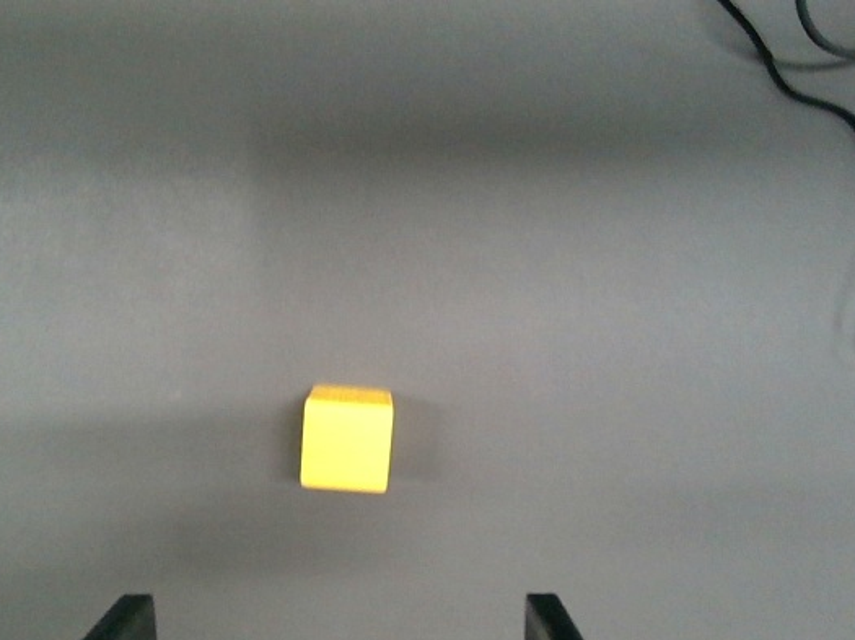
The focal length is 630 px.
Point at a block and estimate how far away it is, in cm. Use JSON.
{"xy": [349, 422], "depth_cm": 35.7}
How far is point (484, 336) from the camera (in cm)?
39.6
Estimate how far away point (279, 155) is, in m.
0.377
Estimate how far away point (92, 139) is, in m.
0.375
